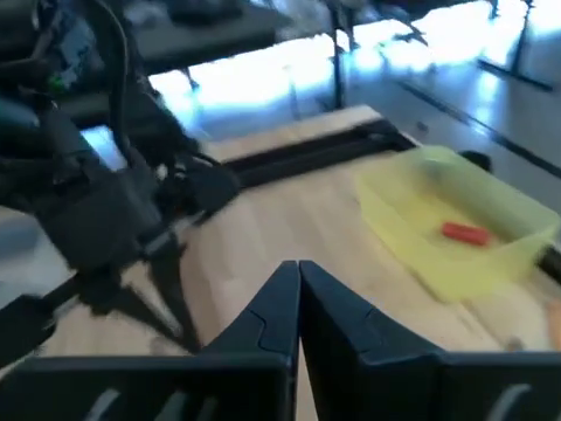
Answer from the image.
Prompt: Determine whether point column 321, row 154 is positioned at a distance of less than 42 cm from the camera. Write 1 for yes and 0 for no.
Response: 0

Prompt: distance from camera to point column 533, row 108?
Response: 251.8 cm

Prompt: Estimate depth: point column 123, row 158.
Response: 24.8 cm

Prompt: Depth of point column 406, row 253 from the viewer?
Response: 42.0 cm

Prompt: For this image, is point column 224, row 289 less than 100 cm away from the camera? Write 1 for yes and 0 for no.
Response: 1

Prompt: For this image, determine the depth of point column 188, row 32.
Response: 89.5 cm

